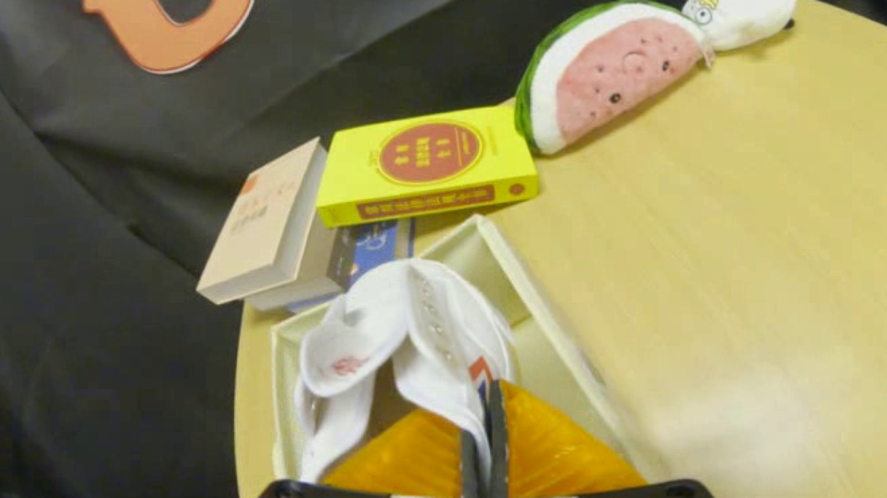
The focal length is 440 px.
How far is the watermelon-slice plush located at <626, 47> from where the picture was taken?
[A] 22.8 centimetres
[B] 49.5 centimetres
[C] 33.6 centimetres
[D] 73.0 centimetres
B
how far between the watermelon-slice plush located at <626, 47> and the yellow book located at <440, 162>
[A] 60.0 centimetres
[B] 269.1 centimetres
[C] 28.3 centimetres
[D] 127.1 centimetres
C
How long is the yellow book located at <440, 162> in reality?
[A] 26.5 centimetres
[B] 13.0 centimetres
A
